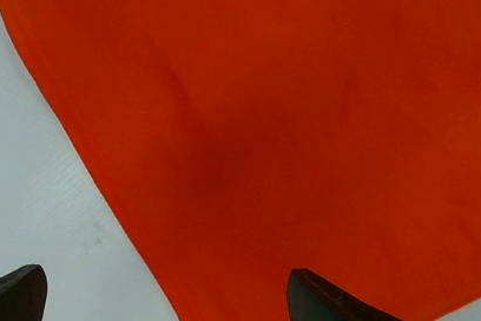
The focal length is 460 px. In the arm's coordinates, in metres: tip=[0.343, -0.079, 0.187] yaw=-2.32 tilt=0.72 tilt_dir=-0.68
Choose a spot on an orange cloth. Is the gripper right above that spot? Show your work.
Orange cloth: at (330, 104)
Spot straight below the gripper: (191, 210)
Gap right in the picture ≈ 0.087 m
Gap up in the picture ≈ 0.069 m
Picture right, in the arm's axes = (cos(yaw), sin(yaw)) = (cos(-2.32), sin(-2.32)) = (-0.681, -0.732)
Picture up, in the arm's axes = (-sin(yaw), cos(yaw)) = (0.732, -0.681)
Move = gap right × picture right + gap up × picture up = 0.087 × (-0.681, -0.732) + 0.069 × (0.732, -0.681) = (-0.009, -0.111) m
Goal = tip + move = (0.343, -0.079) + (-0.009, -0.111) = (0.334, -0.190) m
Distance to move = √((-0.009)² + (-0.111)²) = 0.111 m
Lined up (within 0.02 m)? 0.111 ≥ 0.02, so no
